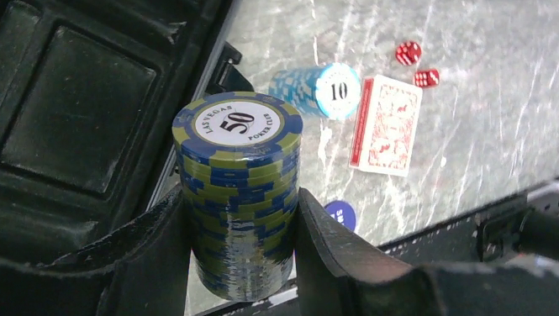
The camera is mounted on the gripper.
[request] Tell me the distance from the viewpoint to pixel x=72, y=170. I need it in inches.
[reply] 9 in
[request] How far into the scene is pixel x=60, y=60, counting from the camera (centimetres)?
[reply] 22 cm
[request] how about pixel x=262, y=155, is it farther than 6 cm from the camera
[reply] yes
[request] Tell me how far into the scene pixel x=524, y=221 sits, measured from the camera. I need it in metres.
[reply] 0.51 m
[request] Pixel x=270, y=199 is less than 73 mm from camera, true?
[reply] no
